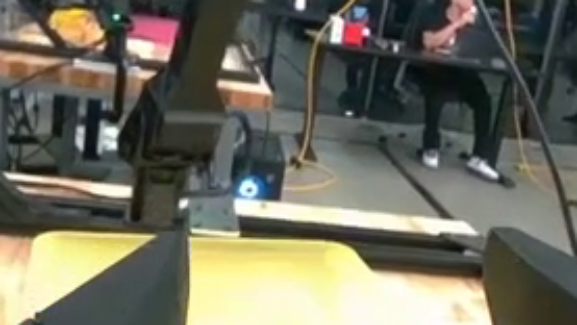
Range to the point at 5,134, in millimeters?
1683 millimeters
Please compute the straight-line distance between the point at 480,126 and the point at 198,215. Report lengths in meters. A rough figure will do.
4.12 meters
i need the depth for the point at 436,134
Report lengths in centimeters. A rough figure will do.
461 centimeters
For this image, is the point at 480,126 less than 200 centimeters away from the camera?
No
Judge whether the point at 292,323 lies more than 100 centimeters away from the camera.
No
